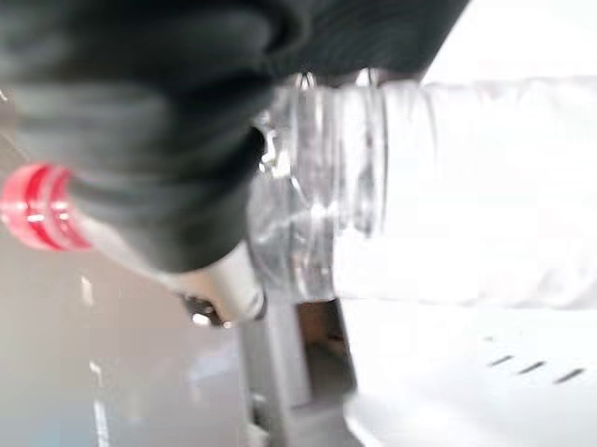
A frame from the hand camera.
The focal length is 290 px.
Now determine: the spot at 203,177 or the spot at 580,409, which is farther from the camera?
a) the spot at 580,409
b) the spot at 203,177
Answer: a
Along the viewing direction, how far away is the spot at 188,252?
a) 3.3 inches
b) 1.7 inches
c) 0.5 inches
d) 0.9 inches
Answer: a
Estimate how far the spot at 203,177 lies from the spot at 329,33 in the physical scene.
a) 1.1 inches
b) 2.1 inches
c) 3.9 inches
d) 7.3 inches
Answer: b
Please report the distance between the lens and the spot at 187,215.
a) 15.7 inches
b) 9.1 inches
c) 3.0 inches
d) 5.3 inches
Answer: c
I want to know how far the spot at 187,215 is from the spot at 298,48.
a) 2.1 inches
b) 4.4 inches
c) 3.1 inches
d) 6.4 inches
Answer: a
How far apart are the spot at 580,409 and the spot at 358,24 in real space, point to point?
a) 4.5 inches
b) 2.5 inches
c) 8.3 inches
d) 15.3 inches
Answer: c
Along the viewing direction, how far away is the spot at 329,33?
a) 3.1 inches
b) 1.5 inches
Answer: a
